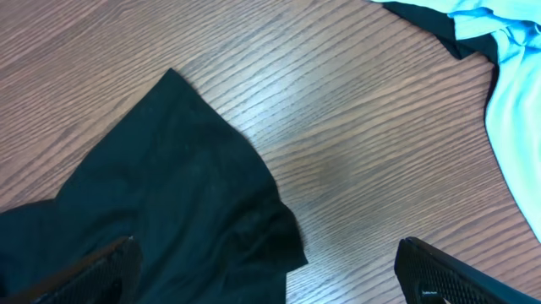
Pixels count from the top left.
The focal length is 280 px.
Which side border of the image, right or left, has more space between it and the cloth near (505, 19)? left
After spinning the image a half circle, would the cloth near (505, 19) lie left or right of centre? left
To put the black fabric near (172, 186) dead centre, is aiming the camera a bit more to the right the correct fix? no
